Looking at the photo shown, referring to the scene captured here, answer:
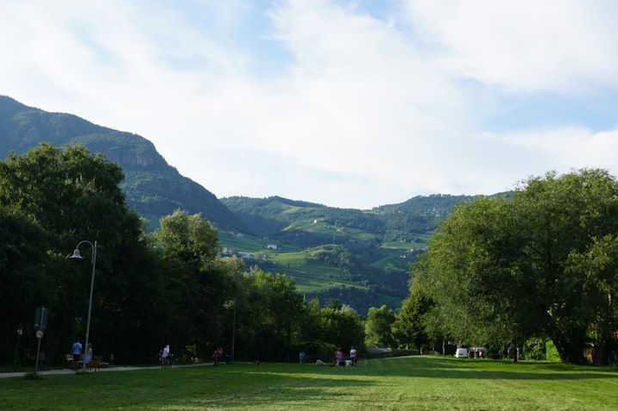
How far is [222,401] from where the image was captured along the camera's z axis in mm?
17582

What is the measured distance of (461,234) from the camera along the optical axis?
4890 centimetres

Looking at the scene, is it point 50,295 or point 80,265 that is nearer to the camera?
point 50,295

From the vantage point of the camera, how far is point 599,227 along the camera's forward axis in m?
49.6

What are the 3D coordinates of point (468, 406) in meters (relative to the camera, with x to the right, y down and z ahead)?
(3.99, 5.03, 16.88)

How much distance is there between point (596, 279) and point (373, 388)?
26723 mm

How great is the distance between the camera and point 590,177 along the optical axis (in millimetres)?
57818

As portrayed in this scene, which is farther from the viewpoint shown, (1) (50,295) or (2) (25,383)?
(1) (50,295)

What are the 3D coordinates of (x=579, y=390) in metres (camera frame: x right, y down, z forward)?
(9.71, 6.65, 24.17)

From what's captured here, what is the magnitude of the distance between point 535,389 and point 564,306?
24247 mm

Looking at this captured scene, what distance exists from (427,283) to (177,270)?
24.6 metres

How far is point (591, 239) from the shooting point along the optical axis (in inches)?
1946

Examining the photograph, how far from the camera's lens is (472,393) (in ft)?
71.3

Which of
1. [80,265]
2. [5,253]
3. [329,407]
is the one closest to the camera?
[329,407]

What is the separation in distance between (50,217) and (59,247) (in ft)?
20.0

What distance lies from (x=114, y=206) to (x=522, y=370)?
3318 cm

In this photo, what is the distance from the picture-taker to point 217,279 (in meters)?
67.2

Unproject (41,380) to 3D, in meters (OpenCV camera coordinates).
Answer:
(-10.65, 6.99, 27.00)

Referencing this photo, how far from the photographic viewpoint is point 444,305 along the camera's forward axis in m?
50.0

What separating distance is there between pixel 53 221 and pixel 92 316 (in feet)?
29.6

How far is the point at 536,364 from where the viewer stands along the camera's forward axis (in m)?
59.1

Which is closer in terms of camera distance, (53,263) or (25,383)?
(25,383)

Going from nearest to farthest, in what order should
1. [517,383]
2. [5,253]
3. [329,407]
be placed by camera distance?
[329,407] < [517,383] < [5,253]
